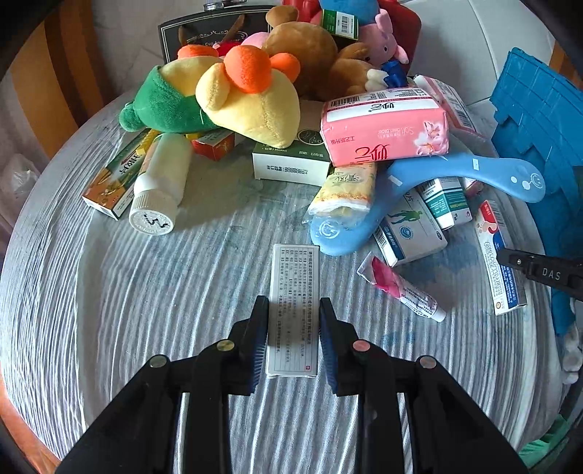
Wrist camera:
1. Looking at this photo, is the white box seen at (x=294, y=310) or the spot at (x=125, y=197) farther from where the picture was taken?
the spot at (x=125, y=197)
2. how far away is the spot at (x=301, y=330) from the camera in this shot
approx. 10.3 cm
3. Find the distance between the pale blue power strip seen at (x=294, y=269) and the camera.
The camera can't see the pale blue power strip from here.
